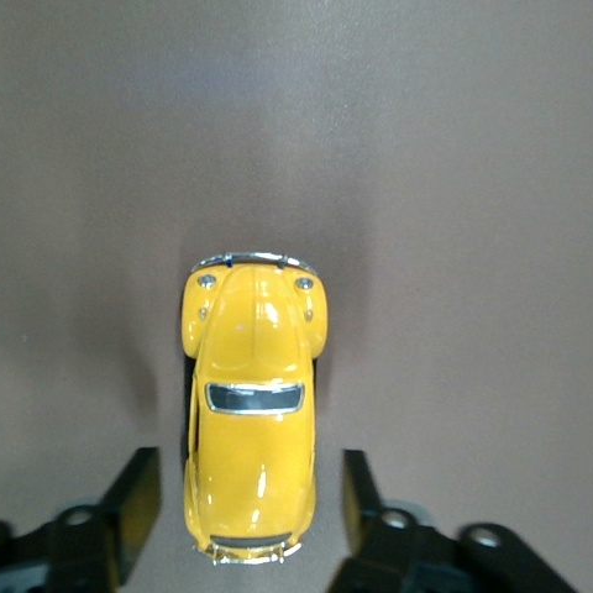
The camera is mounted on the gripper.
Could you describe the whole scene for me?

A shiny yellow toy car with rounded fenders and silver bumpers sits on a plain grey surface, seen from above. Two dark gripper fingers reach in from the bottom corners, on either side of the car's lower end. Soft shadows fall across the surface around it.

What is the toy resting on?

The toy car is resting on a plain grey surface.

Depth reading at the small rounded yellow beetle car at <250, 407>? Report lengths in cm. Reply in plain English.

Roughly 14.2 cm from the viewpoint.

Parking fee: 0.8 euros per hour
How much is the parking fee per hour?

The parking fee is 0.8 euros per hour.

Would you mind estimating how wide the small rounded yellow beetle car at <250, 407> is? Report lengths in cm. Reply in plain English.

I'd put it at 3.9 cm.

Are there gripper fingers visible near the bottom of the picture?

Yes, two dark gripper fingers are visible near the bottom.

